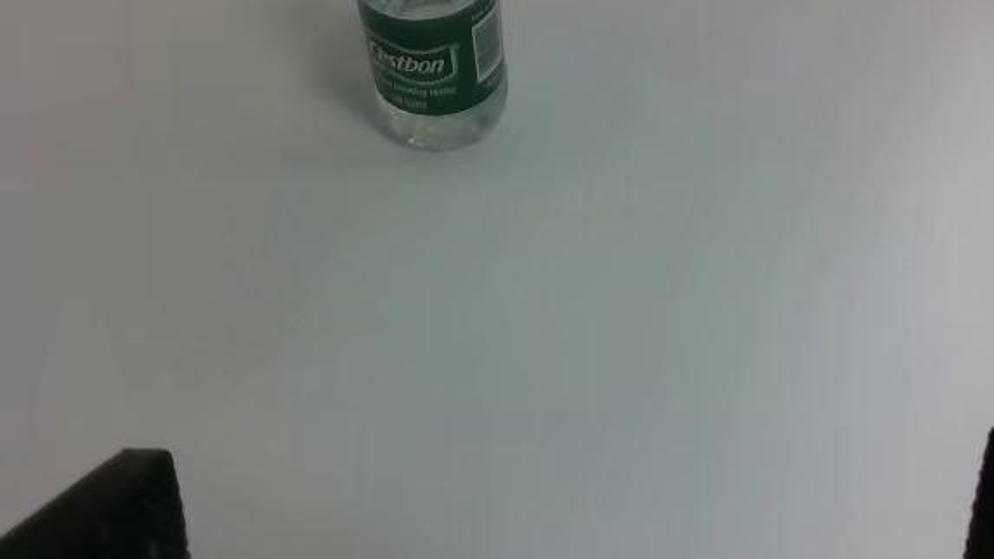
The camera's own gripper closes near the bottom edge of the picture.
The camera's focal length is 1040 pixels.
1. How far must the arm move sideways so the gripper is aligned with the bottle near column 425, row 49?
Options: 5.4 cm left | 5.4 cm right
5.4 cm left
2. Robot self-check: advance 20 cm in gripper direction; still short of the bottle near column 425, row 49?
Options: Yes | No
Yes
